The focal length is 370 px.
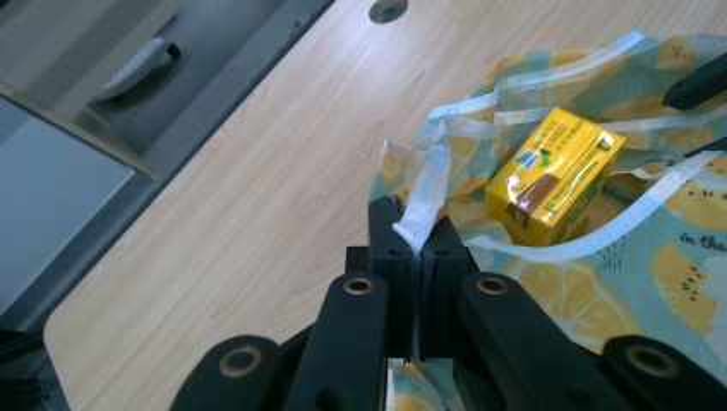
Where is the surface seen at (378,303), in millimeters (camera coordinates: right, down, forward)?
(3, 18, 68)

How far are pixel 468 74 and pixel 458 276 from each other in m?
0.33

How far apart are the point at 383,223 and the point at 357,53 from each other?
38.0 centimetres

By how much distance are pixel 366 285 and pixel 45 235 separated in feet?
5.17

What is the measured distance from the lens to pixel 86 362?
37.8 cm

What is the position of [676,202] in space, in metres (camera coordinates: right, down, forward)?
(0.152, -0.001, 0.177)

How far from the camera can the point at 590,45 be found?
33.5 cm

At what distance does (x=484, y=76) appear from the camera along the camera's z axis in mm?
359

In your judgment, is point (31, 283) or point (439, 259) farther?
point (31, 283)

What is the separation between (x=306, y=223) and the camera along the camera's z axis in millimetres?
358

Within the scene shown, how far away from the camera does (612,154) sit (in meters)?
0.18

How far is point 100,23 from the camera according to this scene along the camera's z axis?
42.46 inches

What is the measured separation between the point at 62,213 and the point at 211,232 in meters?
1.19

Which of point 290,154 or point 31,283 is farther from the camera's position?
point 31,283

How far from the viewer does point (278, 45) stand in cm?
144.0

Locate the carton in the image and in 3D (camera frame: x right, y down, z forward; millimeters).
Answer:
(552, 172), at (98, -17, 190)

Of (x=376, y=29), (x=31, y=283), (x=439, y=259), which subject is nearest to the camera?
(x=439, y=259)

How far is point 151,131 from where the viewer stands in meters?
1.48
